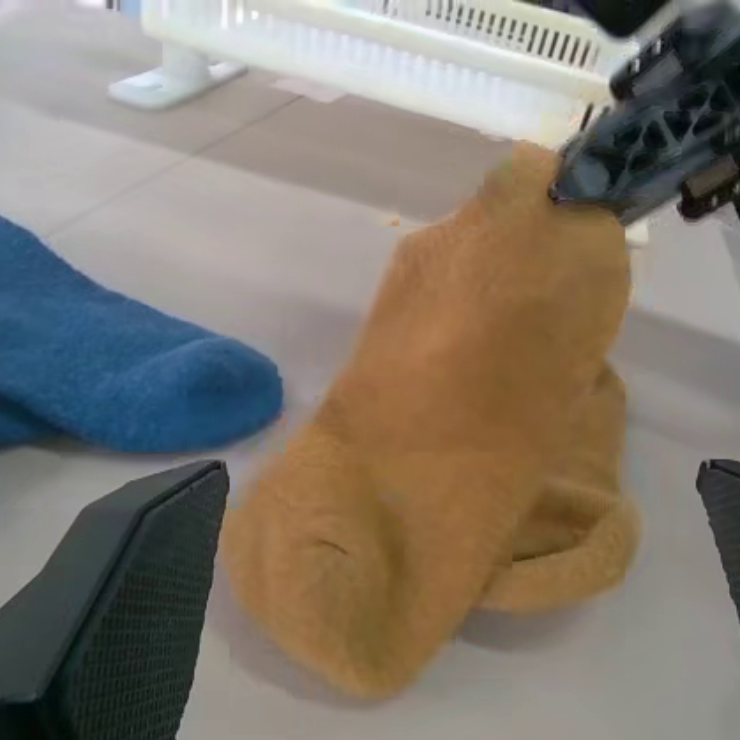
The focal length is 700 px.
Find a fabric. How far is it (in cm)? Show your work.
Position in the image: (447, 486)
Edges: (337, 683), (623, 233)
Span in pixels = sqrt((623 - 337)^2 + (683 - 233)^2) = 533 px
Actual span ≈ 14.2 cm
Depth = focal length * actual span / span in pixels = 700 * 14.2 / 533 = 18.6 cm
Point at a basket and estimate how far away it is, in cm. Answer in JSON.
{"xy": [507, 69], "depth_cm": 38.8}
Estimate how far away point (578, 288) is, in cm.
18.6
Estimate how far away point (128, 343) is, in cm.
24.1
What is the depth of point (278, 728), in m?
0.167
